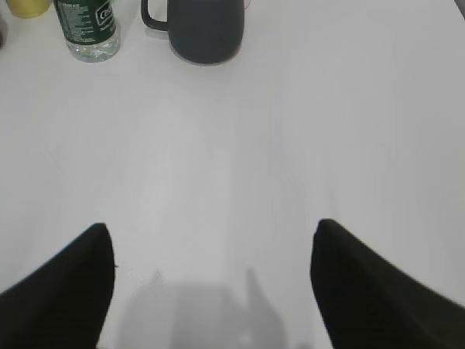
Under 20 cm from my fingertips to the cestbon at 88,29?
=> no
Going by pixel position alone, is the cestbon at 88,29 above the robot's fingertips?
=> yes
